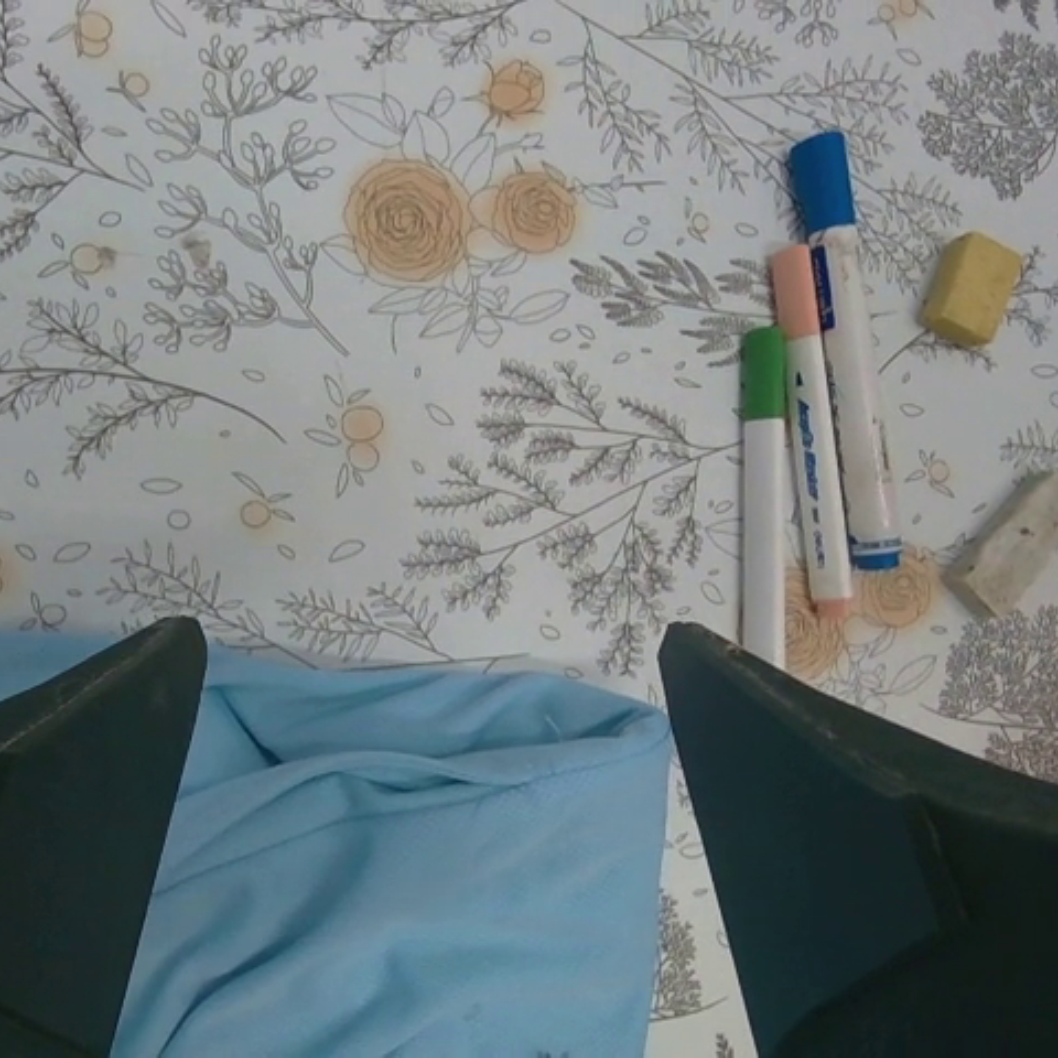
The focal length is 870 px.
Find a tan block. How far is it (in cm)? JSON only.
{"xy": [977, 274], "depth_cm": 28.7}
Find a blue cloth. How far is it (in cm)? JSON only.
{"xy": [408, 869], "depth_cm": 23.3}
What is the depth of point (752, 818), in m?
0.109
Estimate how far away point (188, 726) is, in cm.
14.4
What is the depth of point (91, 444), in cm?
25.4
